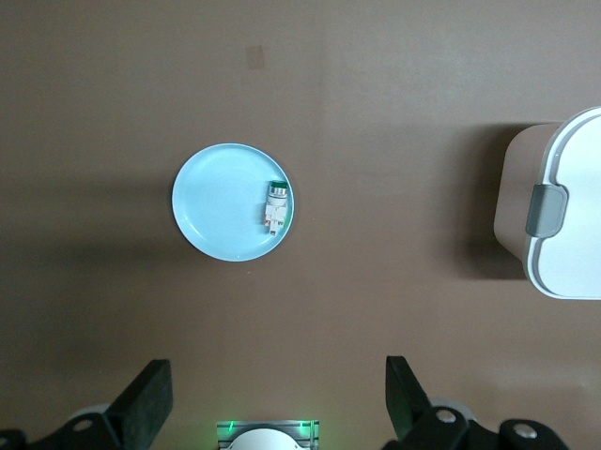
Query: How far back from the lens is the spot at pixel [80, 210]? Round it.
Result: The spot at pixel [80, 210] appears at a camera distance of 57 cm.
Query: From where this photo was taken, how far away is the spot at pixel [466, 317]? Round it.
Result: From the lens, the spot at pixel [466, 317] is about 64 cm away.
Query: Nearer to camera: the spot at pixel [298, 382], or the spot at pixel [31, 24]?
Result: Between the spot at pixel [298, 382] and the spot at pixel [31, 24], the one closer to the camera is the spot at pixel [31, 24].
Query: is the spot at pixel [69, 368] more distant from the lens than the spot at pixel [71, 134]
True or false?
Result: true
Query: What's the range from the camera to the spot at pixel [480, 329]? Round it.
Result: The distance from the camera to the spot at pixel [480, 329] comes out to 65 cm.
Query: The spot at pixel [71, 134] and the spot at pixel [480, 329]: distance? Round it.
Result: distance from the spot at pixel [71, 134] to the spot at pixel [480, 329] is roughly 75 cm
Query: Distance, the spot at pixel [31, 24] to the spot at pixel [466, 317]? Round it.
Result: The spot at pixel [31, 24] and the spot at pixel [466, 317] sit about 80 cm from each other.
